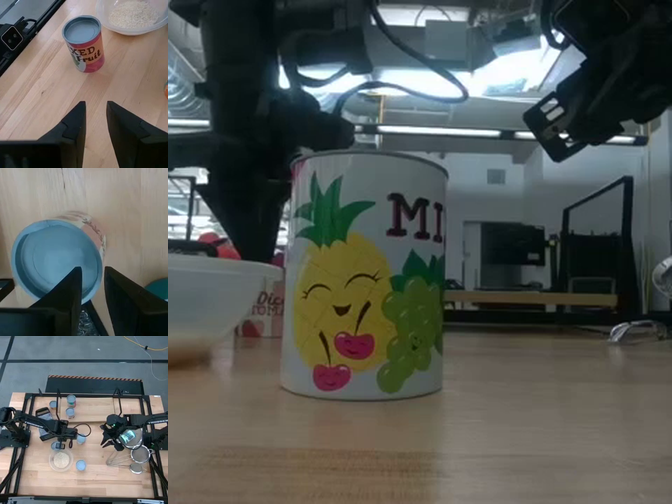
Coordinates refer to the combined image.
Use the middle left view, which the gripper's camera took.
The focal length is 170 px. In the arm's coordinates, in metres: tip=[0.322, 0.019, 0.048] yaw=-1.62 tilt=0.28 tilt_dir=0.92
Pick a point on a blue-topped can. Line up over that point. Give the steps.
Blue-topped can: at (55, 256)
Where the gripper would land: (92, 271)
Error right in the image ≈ -0.026 m
Error up in the image ≈ 0.008 m
Image right, in the arm's axes = (cos(yaw), sin(yaw)) = (cos(-1.62), sin(-1.62)) = (-0.049, -0.999)
Image up, in the arm's axes = (-sin(yaw), cos(yaw)) = (0.999, -0.049)
Move = error right * image right + error up * image up = -0.026 * (-0.049, -0.999) + 0.008 * (0.999, -0.049) = (0.009, 0.026) m
Goal = tip + move = (0.322, 0.019) + (0.009, 0.026) = (0.331, 0.045) m
Length of the move = sqrt(0.009^2 + 0.026^2) = 0.028 m
Already lined up (within 0.02 m)? 0.028 >= 0.02, so no
